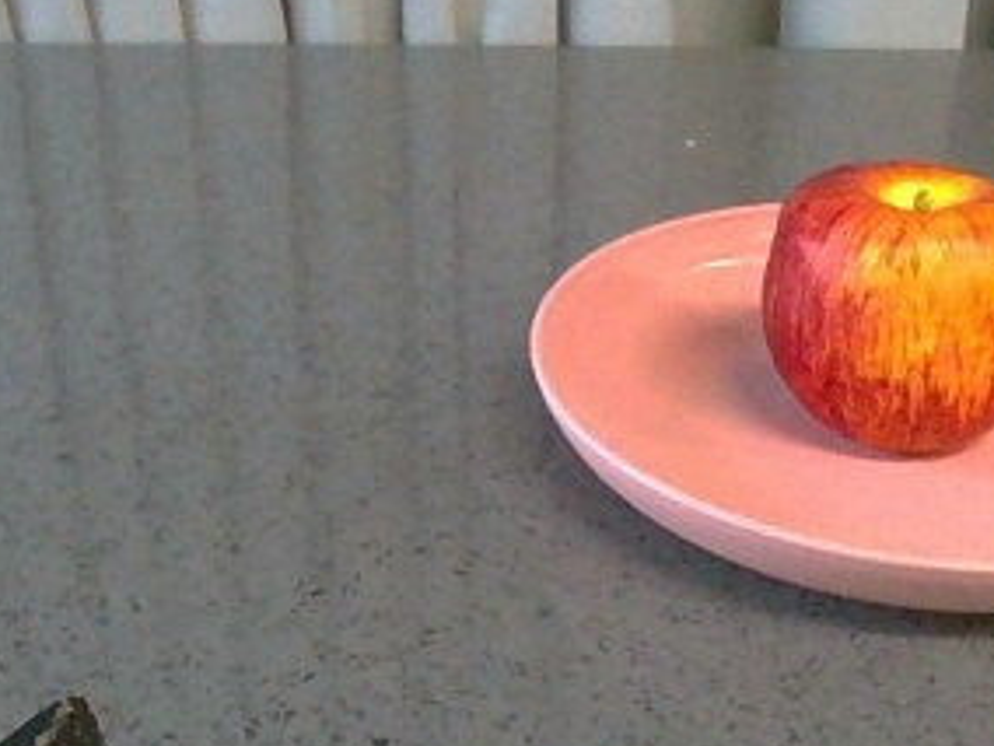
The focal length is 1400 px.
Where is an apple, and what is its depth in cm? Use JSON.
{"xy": [911, 299], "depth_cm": 31.9}
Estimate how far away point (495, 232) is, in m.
0.498
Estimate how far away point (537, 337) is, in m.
0.357
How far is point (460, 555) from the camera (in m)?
0.323
